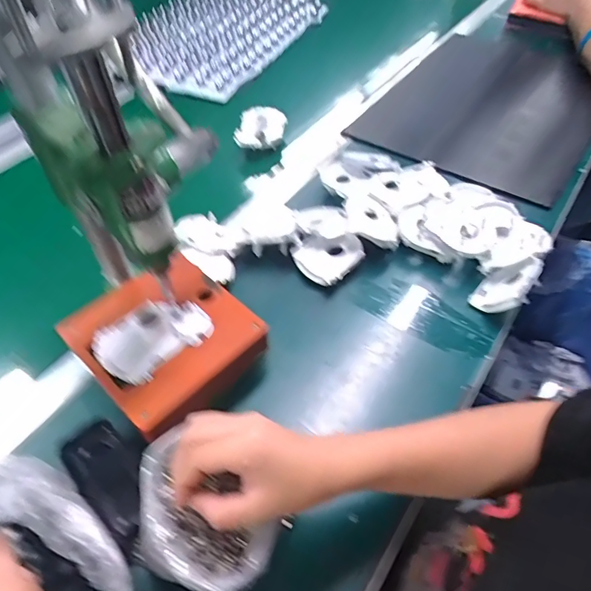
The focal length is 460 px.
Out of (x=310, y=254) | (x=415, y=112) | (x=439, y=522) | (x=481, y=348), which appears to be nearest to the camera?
(x=439, y=522)

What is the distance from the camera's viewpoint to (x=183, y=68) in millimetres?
901

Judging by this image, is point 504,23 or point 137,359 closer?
point 137,359

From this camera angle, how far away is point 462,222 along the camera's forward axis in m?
0.572

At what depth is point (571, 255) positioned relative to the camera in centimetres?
80.7

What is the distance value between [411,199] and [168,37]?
27.37 inches

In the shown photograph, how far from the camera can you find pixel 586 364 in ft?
2.839

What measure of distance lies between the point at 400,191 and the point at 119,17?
43.4cm

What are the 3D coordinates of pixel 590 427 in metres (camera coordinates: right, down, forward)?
(0.211, 0.095, 0.327)

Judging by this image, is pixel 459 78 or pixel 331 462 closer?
pixel 331 462

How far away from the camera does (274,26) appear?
3.273ft

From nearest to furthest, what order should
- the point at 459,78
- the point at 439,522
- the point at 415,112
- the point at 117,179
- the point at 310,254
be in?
the point at 117,179 < the point at 439,522 < the point at 310,254 < the point at 459,78 < the point at 415,112

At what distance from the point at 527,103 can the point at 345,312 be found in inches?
20.93

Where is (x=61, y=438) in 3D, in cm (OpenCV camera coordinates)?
(-22.0, 13.5, 43.0)

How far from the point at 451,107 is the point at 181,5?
0.676 m

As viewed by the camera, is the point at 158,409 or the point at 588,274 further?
the point at 588,274

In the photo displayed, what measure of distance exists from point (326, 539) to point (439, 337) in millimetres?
248

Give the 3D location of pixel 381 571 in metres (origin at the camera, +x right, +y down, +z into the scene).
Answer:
(0.072, 0.230, 0.381)

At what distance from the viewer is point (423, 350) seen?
1.666 ft

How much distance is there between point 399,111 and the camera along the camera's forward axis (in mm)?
925

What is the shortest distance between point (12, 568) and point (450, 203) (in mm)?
575

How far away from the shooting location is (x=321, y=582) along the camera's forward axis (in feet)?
1.249

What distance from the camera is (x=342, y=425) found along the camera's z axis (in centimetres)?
46.3
